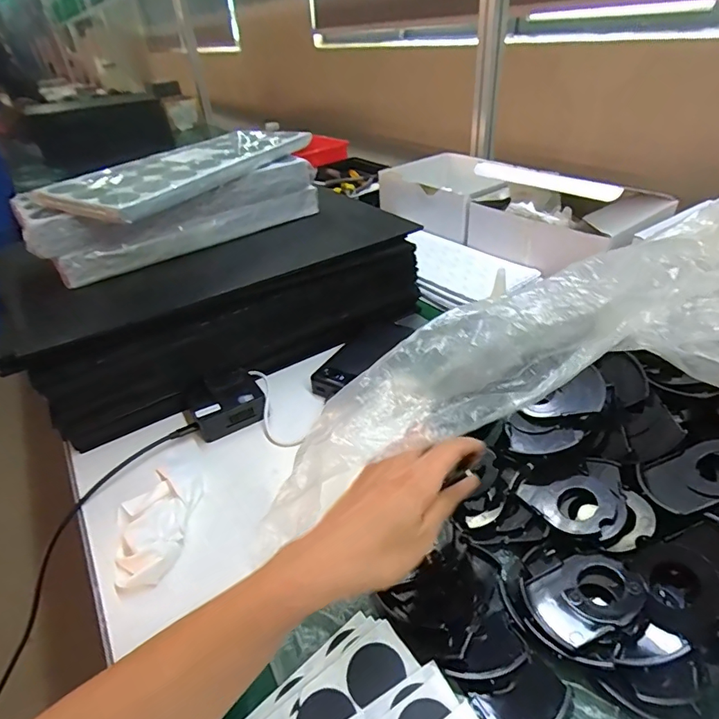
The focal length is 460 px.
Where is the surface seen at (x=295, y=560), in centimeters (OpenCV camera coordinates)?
(-3.8, 12.1, 27.7)

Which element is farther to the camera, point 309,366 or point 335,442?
point 309,366

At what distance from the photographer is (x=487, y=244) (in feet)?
2.573

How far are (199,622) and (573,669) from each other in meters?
0.249

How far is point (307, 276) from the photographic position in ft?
1.880

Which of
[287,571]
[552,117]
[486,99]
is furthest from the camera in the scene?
[552,117]

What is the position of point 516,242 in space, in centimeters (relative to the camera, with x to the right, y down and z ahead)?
(24.7, -18.4, 72.8)

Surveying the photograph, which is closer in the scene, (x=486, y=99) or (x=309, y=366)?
(x=309, y=366)

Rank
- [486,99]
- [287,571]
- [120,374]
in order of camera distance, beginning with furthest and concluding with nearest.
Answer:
[486,99], [120,374], [287,571]

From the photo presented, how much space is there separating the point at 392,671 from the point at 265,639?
0.335 feet

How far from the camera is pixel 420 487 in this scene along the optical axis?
0.296 m

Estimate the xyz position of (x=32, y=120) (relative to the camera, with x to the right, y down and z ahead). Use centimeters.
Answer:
(-118.6, -86.9, 167.6)

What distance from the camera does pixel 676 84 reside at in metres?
1.421

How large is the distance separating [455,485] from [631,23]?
176.6 centimetres

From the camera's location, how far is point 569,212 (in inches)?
25.99

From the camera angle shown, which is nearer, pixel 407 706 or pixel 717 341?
pixel 407 706

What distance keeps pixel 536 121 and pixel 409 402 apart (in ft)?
5.787

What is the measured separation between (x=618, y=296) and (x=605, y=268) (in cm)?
2.7

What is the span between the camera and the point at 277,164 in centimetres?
64.0

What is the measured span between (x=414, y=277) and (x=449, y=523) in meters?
0.401

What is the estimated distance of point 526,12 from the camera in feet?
5.352

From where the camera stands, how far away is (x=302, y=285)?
1.889ft

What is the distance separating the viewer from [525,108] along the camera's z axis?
5.608ft
